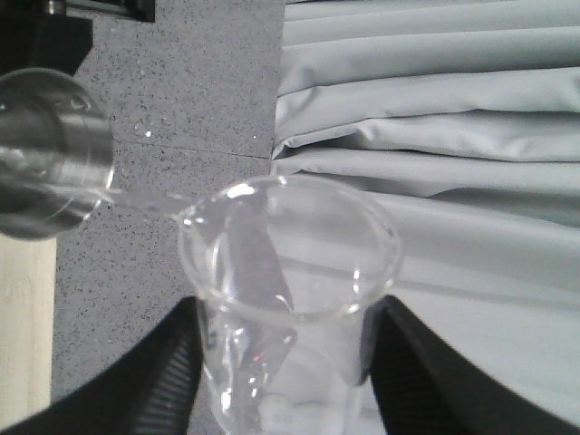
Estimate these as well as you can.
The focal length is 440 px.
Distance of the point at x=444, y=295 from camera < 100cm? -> Yes.
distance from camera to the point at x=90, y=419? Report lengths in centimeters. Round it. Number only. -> 6
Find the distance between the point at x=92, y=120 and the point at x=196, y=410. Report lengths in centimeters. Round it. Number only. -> 47
